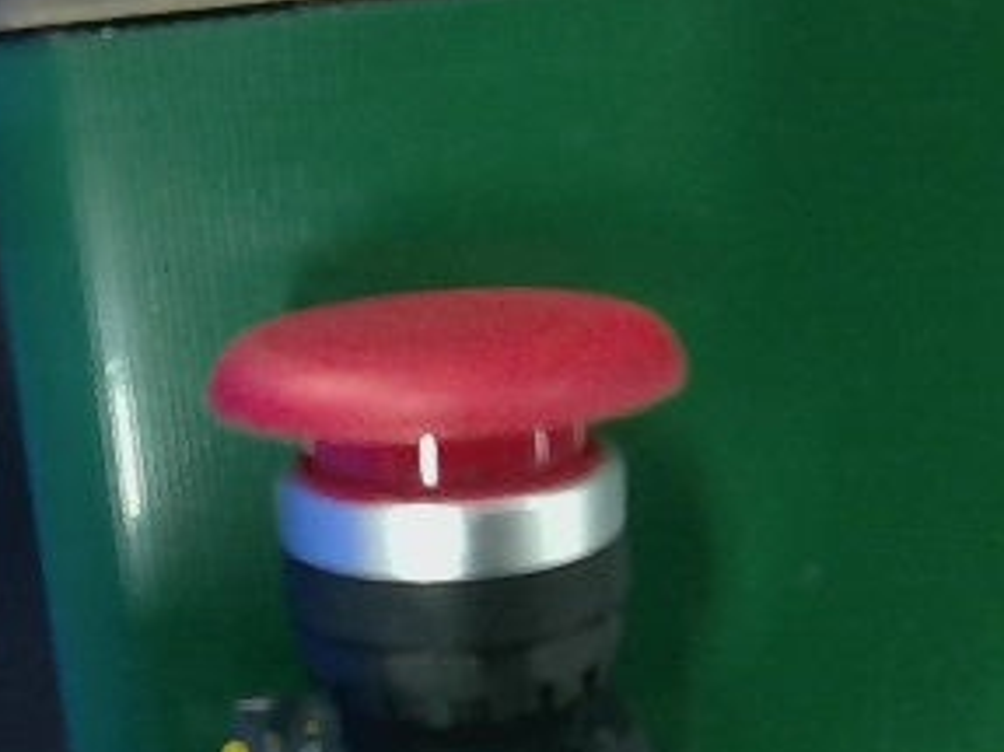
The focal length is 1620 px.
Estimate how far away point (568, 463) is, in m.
0.134
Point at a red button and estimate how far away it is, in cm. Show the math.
Location: (456, 393)
Opposite edges: (211, 401), (679, 383)
Size in the image = sqrt((679 - 211)^2 + (401 - 383)^2) = 468 px
Real size: about 3.9 cm
Depth = focal length * real size / size in the image = 1620 * 3.9 / 468 = 13.5 cm
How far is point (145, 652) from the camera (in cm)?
16.1
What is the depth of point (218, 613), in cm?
16.0
